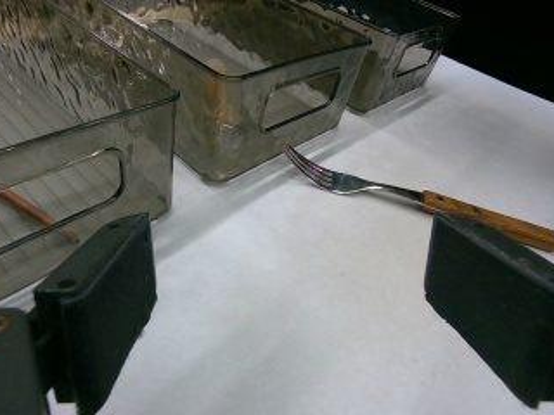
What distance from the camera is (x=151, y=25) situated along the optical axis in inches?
16.41

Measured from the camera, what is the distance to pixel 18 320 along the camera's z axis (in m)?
0.060

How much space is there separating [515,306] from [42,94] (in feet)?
1.054

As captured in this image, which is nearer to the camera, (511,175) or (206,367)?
(206,367)

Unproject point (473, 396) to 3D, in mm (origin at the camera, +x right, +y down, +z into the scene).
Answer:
(91, 88, 177)

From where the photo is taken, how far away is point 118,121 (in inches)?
5.96

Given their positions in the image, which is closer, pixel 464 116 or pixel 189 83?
pixel 189 83

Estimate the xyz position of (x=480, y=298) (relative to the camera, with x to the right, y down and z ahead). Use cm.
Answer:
(4.4, 2.0, 8.2)

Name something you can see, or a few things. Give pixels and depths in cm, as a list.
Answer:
- fork [450, 204]: 26.3 cm

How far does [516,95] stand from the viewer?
1.578 ft

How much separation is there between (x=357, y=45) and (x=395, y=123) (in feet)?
0.374

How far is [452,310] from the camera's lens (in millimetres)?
92

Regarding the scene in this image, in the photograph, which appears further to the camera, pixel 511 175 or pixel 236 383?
pixel 511 175

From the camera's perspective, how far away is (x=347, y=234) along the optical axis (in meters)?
0.239

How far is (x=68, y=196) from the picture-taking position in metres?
0.209

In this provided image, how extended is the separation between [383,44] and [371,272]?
202 mm

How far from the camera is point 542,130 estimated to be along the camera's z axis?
422 mm

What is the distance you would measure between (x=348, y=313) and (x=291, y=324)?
0.032 metres
